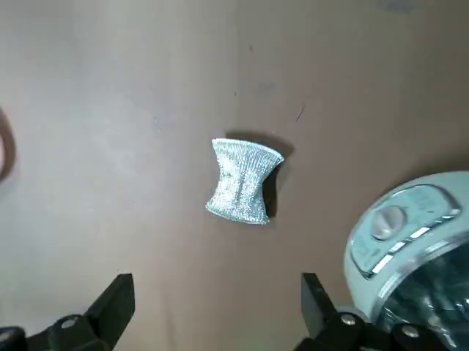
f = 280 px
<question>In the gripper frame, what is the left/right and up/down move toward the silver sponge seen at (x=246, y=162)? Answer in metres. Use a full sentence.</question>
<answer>To center the silver sponge seen at (x=246, y=162) on the tool axis, the gripper moves 0.022 metres to the right and 0.048 metres up.</answer>
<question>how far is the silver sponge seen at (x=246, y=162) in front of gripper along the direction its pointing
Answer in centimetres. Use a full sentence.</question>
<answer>The fingertips would come level with the silver sponge seen at (x=246, y=162) after a forward move of 21.6 centimetres.</answer>
